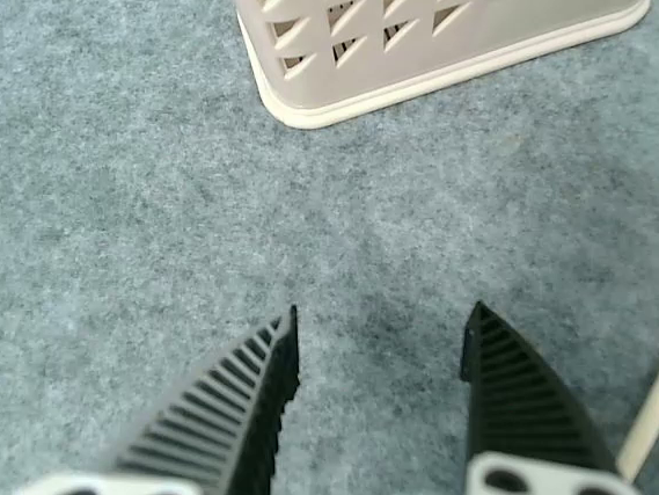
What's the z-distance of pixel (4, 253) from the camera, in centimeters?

17.2 cm

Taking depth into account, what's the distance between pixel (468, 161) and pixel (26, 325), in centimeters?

14.9 cm

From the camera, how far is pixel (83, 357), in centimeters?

16.4 cm

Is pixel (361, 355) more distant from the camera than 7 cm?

yes

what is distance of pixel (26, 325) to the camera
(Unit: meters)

0.167 m

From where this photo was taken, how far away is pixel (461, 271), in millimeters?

159 mm

